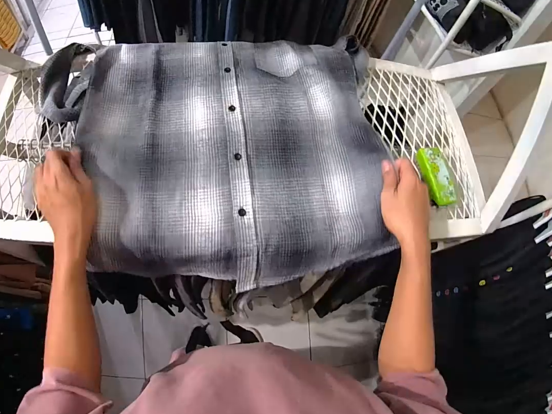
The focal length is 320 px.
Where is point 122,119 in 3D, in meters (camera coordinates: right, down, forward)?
(-0.248, -0.144, 0.459)

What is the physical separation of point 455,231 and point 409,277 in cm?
20.8

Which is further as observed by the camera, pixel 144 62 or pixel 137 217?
pixel 144 62

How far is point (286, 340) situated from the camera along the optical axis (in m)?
1.436

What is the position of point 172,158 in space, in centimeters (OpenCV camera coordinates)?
(-15.7, -7.4, 45.8)

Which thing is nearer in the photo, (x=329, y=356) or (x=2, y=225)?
(x=2, y=225)

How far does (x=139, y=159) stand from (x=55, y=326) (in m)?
0.277

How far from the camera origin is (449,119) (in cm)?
61.0

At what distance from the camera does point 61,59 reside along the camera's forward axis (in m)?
0.447

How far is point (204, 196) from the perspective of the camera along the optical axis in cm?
44.1

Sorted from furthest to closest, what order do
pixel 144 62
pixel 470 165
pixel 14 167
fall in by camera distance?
pixel 14 167
pixel 470 165
pixel 144 62

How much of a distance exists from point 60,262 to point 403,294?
458mm

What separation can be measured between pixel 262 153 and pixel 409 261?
270 millimetres

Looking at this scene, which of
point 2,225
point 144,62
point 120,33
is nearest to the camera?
point 2,225

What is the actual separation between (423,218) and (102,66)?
57.3 cm

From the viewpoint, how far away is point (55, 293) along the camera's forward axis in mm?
321

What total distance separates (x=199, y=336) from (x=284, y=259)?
108.7 cm

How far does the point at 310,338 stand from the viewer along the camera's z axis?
1.446 m

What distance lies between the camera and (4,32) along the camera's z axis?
1.339 metres

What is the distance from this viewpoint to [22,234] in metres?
0.373

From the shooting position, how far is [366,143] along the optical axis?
486 mm

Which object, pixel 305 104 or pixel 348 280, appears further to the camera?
pixel 348 280

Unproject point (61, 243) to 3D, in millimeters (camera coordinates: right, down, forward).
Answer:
(-273, 50, 337)
